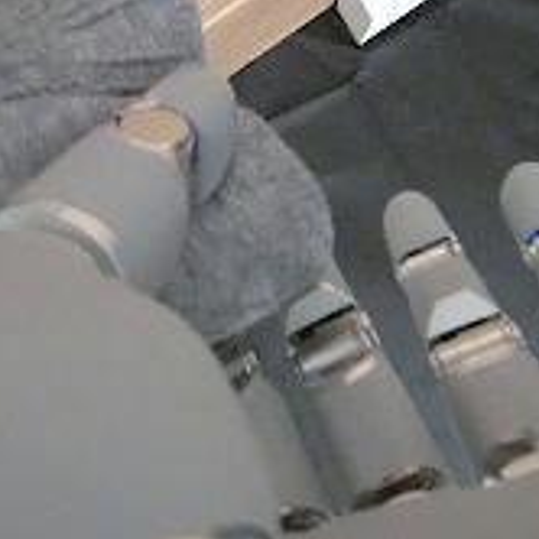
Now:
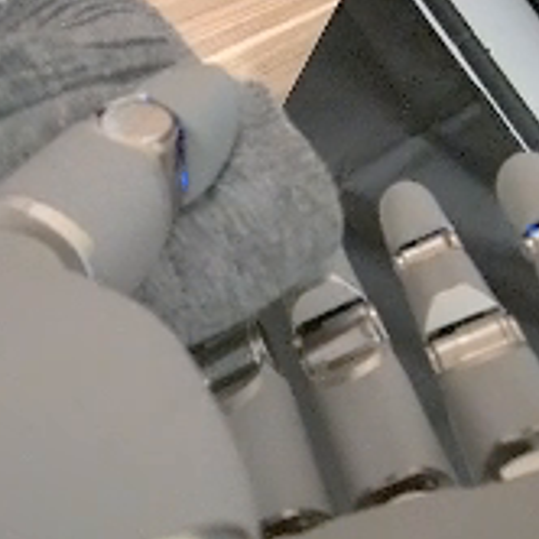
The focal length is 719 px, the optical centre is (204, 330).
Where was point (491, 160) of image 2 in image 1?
out of view
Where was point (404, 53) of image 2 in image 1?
out of view
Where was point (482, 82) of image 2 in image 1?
out of view
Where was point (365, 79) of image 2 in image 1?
out of view
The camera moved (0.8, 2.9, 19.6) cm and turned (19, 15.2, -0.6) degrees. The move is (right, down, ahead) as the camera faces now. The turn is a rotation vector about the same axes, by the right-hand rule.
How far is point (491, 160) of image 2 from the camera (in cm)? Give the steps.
Same point in image 1: out of view, so can't triangulate
Estimated depth ≈ 61.6 cm
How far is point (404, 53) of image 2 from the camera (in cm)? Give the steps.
Same point in image 1: out of view, so can't triangulate
Estimated depth ≈ 62.4 cm
